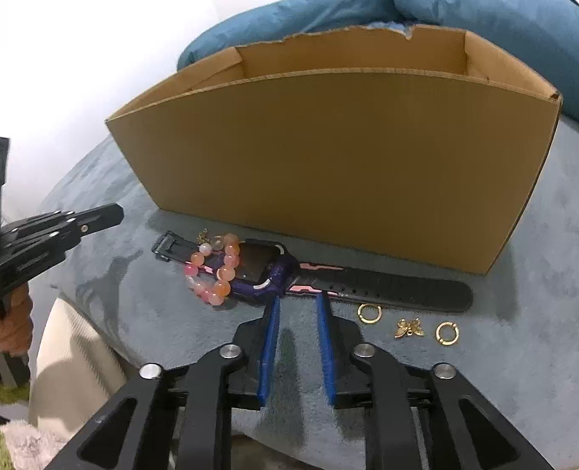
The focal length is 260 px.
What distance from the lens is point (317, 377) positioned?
4.52 inches

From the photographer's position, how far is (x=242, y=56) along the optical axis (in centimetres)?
28.9

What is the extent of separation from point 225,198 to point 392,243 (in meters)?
0.112

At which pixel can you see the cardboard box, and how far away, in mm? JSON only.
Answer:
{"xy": [335, 162], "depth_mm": 111}

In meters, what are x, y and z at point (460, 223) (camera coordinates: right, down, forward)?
(0.080, -0.006, 0.104)

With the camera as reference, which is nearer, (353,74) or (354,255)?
(353,74)

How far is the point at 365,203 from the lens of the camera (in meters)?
0.123

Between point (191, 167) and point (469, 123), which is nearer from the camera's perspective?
point (469, 123)

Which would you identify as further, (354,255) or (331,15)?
(331,15)

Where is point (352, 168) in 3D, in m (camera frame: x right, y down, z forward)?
(0.027, -0.029, 0.110)

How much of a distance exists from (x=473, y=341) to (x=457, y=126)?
0.104m

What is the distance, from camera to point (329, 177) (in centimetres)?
12.0

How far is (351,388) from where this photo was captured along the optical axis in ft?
0.216

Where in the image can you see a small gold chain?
(204, 237)

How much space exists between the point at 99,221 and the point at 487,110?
0.238 meters

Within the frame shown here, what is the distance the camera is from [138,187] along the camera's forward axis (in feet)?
0.981

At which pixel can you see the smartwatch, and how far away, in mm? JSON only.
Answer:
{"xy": [267, 273], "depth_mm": 153}

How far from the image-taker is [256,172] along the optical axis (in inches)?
5.48

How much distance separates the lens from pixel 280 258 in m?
0.160

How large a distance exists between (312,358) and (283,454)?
0.056 m
